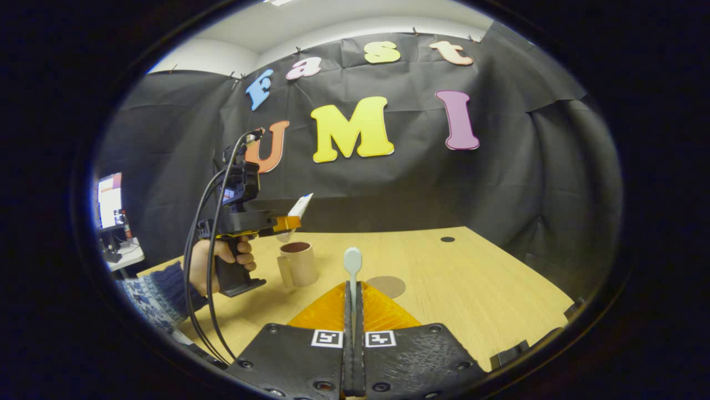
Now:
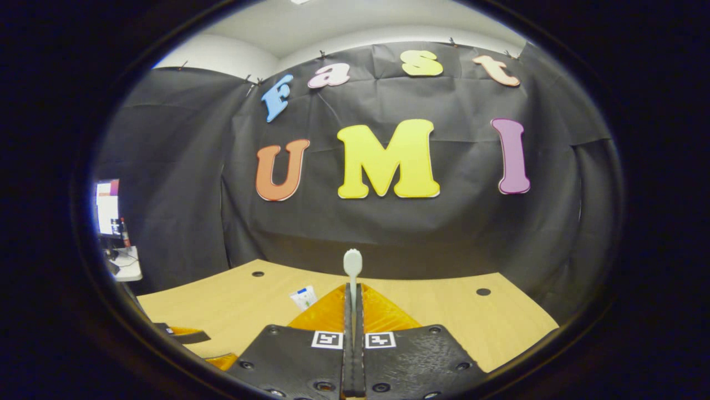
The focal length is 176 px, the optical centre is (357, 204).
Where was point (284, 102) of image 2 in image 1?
[266, 93]
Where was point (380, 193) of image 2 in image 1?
[346, 155]
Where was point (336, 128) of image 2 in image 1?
[310, 109]
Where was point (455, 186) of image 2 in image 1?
[407, 145]
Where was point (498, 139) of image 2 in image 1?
[443, 107]
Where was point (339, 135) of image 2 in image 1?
[312, 114]
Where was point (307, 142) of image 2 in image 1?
[287, 123]
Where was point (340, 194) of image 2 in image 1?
[315, 160]
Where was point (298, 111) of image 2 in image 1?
[278, 99]
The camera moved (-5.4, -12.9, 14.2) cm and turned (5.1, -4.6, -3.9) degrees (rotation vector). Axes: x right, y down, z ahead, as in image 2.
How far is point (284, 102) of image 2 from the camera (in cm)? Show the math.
In image 1: (266, 93)
Lens distortion: too large to triangulate
Depth by eye ≈ 75.9 cm
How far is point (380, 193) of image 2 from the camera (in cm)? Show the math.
In image 1: (346, 155)
Lens distortion: too large to triangulate
Depth by eye ≈ 61.1 cm
